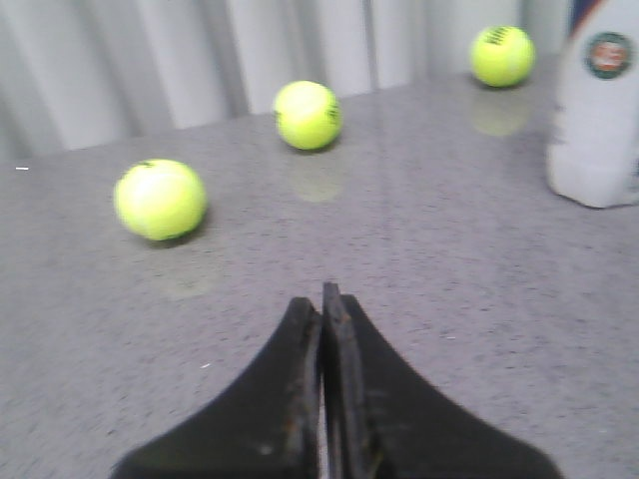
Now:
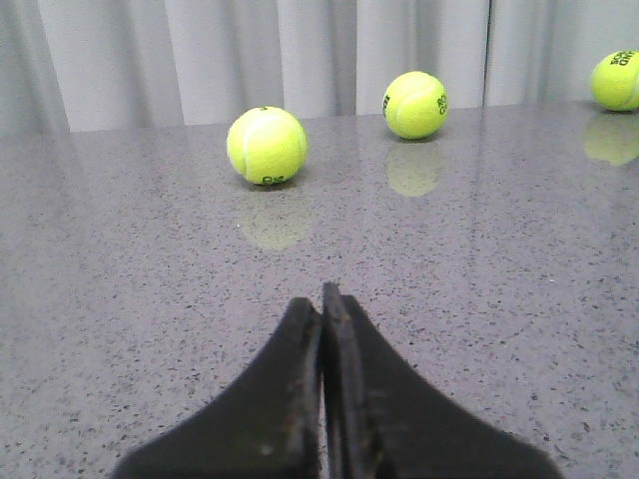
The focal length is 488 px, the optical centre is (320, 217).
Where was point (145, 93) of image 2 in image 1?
[12, 122]
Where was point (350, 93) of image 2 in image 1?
[241, 92]
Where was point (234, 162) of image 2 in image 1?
[130, 226]
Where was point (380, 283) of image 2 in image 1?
hidden
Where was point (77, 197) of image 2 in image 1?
out of view
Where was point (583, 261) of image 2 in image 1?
[474, 307]
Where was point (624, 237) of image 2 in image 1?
[508, 267]
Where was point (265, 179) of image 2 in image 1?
[167, 237]
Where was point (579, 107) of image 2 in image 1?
[464, 83]
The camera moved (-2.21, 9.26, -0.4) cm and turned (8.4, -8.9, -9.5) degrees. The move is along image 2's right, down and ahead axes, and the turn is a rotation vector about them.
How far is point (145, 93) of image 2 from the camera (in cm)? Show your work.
In image 1: (12, 122)
Lens distortion: small
With the camera's turn undone = (12, 122) rotated by (-8.4, 8.9, 9.5) degrees = (126, 160)
Shift in y = 160 - 93 = 67 px
Pixels from centre = 160 - 217 = -57 px
Depth = (focal length * move down - pixels from centre * move ahead) / shift = (488 * 9.26 - (-57) * (-0.4)) / 67 = (4518.88 - 22.8) / 67 = 4496.08 / 67 = 67.1 cm
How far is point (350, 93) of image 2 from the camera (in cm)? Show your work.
In image 1: (241, 92)
Lens distortion: small
With the camera's turn undone = (241, 92) rotated by (-8.4, 8.9, 9.5) degrees = (333, 162)
Shift in y = 162 - 93 = 69 px
Pixels from centre = 162 - 217 = -55 px
Depth = (focal length * move down - pixels from centre * move ahead) / shift = (488 * 9.26 - (-55) * (-0.4)) / 69 = (4518.88 - 22) / 69 = 4496.88 / 69 = 65.2 cm
